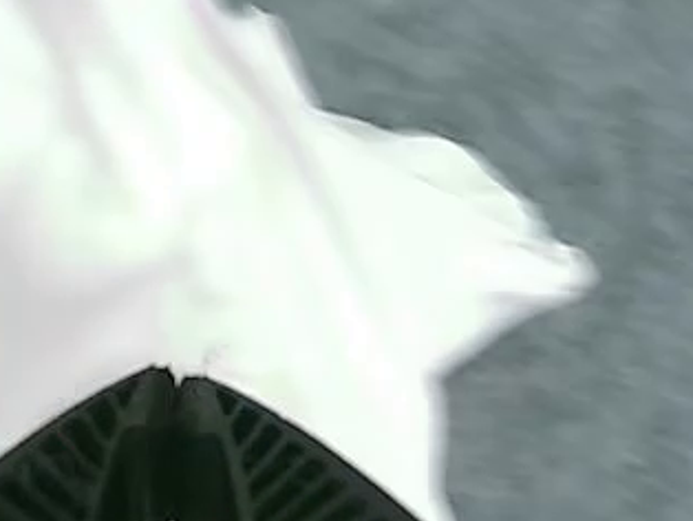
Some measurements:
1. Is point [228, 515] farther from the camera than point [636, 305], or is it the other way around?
Point [636, 305].
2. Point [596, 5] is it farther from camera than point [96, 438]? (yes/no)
Yes.
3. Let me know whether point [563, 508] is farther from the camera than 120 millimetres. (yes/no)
Yes.
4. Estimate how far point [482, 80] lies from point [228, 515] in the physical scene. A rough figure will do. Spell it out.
One hundred forty-nine millimetres.
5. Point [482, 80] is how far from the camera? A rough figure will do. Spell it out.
Two hundred thirty-two millimetres.
